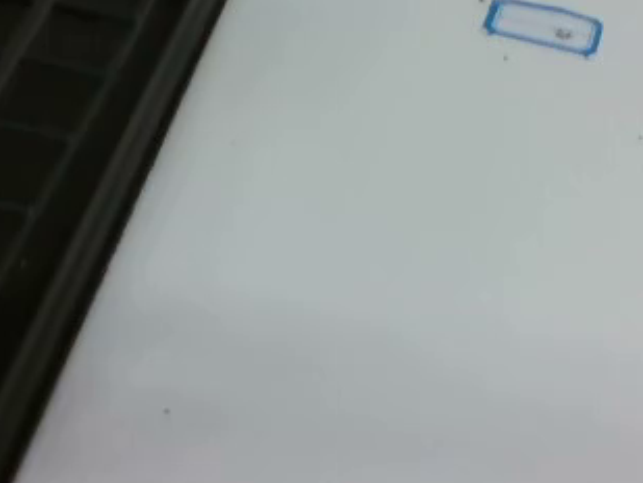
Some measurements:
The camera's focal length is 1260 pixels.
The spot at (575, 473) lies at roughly 0.312 m from the camera.
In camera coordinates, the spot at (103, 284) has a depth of 0.337 m.
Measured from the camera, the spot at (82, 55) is 0.374 m away.
